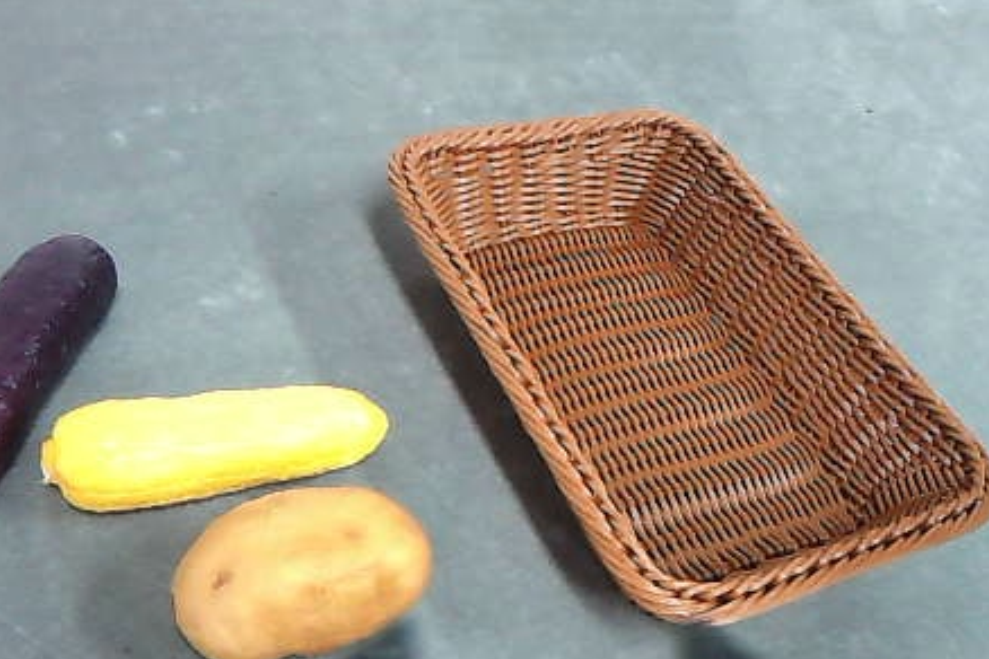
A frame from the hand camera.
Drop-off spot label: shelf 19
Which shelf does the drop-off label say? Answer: Shelf 19
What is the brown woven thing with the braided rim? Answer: A wicker basket
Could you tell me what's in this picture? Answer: An empty brown woven basket sits on a gray surface beside a potato, a yellow ear of corn and a partly visible dark purple eggplant.
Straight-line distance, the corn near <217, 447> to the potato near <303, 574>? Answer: 79 mm.
